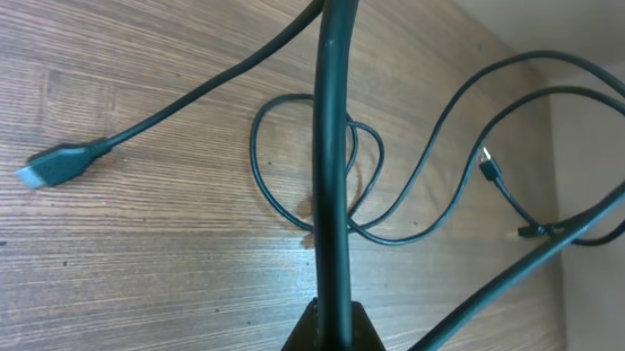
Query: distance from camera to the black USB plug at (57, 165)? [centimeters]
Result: 22.6 centimetres.
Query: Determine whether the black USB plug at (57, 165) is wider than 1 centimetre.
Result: Yes.
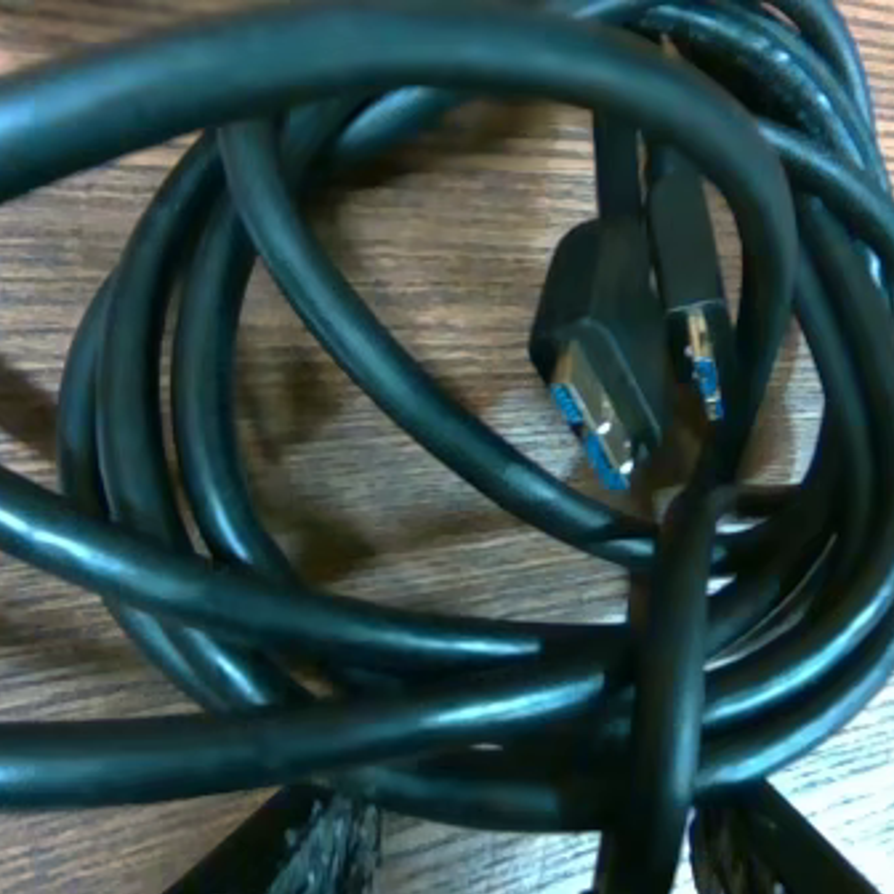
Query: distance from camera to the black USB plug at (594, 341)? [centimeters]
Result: 9.6 centimetres.
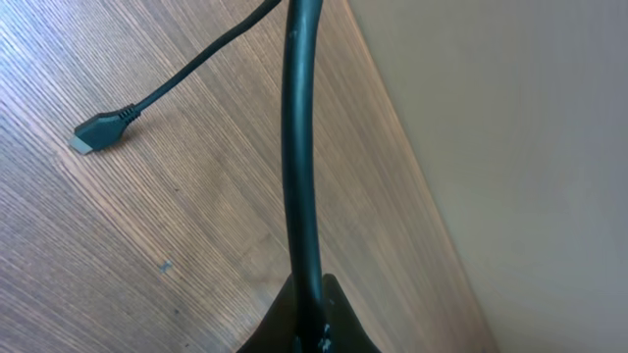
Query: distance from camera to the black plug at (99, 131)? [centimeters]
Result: 22.6 centimetres.
